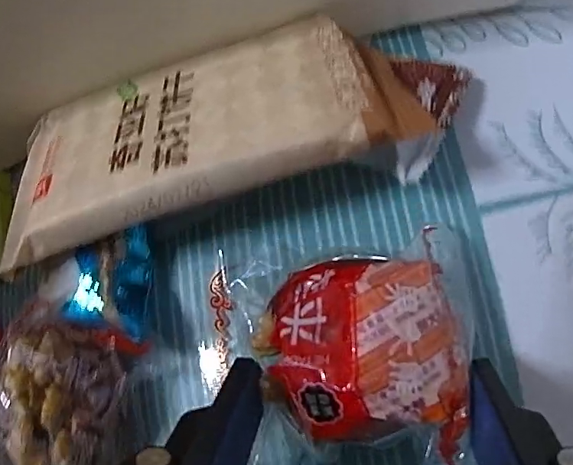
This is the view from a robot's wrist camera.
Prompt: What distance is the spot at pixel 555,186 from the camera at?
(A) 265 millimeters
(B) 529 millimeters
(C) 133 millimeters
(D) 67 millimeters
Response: C

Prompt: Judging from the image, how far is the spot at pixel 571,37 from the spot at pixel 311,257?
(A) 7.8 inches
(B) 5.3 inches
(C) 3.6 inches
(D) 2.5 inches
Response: B

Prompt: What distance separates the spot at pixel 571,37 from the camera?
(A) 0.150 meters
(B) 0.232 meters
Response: A

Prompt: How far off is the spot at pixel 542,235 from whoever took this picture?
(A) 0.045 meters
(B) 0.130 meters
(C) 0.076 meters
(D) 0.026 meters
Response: B

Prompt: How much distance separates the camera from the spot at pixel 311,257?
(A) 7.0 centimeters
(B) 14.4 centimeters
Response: B

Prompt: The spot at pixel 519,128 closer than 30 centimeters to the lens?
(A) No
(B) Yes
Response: B

